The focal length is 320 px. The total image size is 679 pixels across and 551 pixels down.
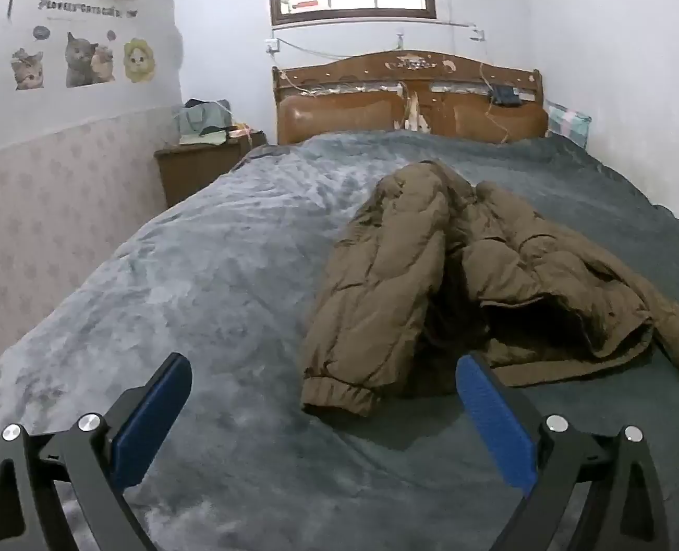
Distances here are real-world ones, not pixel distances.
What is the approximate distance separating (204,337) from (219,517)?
9.19 inches

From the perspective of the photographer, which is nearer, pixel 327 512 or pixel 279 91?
pixel 327 512

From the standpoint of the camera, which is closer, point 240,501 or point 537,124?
point 240,501

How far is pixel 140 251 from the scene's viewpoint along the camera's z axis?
1.961ft

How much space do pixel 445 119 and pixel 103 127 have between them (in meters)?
1.974

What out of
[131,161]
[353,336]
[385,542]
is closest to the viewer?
[385,542]

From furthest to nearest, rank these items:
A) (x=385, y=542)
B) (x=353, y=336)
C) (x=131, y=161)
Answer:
(x=131, y=161), (x=353, y=336), (x=385, y=542)

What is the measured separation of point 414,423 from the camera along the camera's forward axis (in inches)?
10.48

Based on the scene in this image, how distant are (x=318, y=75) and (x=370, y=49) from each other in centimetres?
42.0

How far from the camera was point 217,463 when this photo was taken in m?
0.226

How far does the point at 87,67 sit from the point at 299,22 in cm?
145.5

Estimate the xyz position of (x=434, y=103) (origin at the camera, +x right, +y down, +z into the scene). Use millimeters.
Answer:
(610, -1066, 1747)

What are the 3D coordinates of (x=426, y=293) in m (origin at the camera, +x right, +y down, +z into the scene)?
(0.071, 0.015, 0.256)

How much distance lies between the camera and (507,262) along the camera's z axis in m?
0.296

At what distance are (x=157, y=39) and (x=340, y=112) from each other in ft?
4.372

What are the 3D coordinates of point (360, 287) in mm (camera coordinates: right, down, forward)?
(18, 11, 287)

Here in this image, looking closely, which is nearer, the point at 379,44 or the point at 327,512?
the point at 327,512

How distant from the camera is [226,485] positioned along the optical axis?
0.209 metres

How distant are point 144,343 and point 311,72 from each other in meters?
1.995

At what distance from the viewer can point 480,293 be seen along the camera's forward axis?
0.974 feet

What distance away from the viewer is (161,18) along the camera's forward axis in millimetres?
1357

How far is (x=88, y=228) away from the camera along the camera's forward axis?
46.94 inches

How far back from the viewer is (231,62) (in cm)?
186.4
